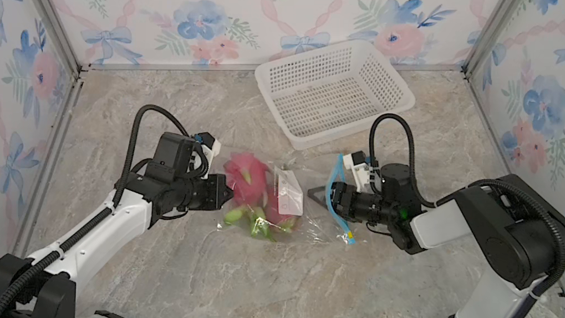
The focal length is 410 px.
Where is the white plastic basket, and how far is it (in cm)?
(326, 95), 115.6 cm
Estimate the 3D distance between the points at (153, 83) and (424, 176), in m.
0.760
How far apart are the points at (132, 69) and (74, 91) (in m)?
0.177
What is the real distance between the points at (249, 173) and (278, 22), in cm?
46.7
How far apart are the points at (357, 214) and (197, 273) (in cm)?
35.2
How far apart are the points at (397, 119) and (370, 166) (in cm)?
13.7
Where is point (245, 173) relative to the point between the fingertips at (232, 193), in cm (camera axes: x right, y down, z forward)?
2.7, -3.9, 2.2
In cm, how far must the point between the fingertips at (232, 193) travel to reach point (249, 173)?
5.9
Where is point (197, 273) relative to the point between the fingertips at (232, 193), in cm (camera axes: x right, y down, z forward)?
-7.3, 16.4, 0.2
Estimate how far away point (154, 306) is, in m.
0.818
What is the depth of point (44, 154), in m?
1.092
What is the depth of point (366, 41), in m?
1.172
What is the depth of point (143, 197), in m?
0.604
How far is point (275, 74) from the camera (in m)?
1.113
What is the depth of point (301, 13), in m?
1.125
